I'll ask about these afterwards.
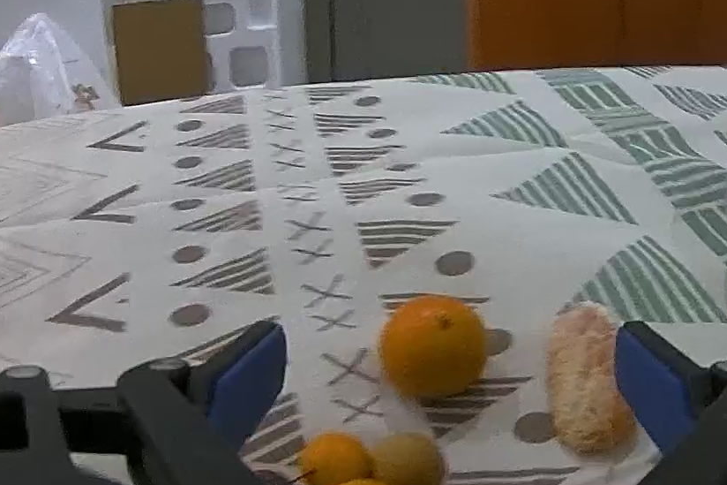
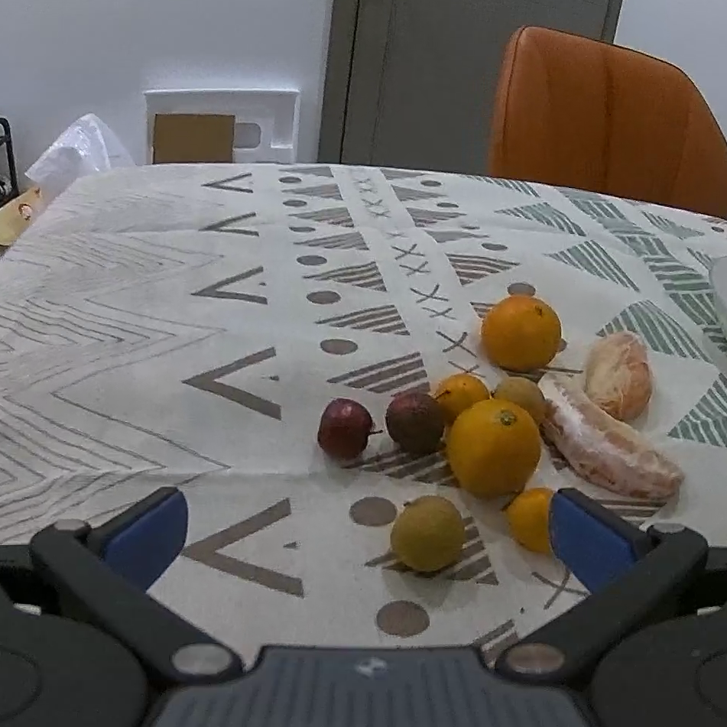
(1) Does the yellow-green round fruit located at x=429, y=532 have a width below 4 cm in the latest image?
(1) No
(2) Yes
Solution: 2
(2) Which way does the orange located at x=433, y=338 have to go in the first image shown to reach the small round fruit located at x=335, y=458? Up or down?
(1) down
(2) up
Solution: 1
